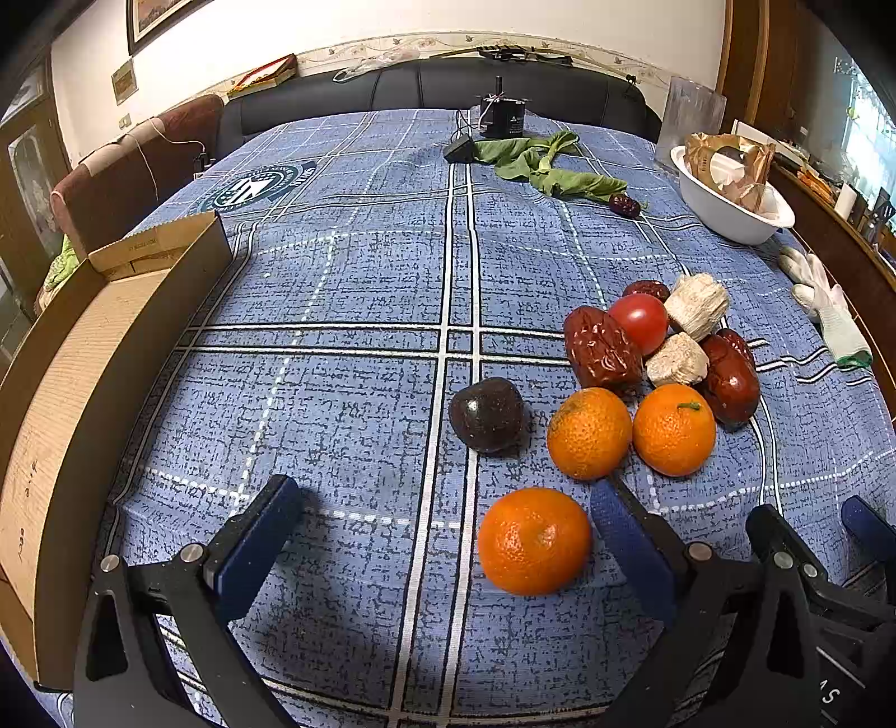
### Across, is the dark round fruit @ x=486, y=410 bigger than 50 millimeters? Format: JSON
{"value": false}

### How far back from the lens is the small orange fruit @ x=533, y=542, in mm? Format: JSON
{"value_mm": 79}

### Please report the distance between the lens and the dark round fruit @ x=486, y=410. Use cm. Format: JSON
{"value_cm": 10.9}

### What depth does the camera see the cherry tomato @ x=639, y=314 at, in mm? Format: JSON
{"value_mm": 132}

